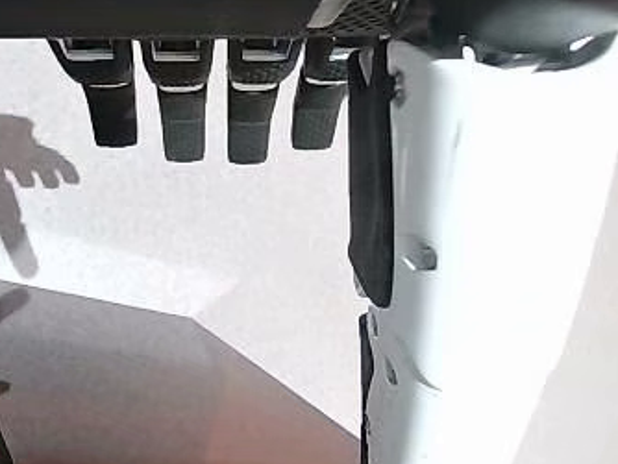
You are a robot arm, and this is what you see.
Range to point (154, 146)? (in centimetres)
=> 66.6
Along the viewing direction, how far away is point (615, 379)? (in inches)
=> 50.4
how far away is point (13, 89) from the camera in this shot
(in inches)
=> 22.4
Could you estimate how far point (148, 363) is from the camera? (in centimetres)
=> 44.9
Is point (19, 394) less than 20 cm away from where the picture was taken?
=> no
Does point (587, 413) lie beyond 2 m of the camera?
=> no
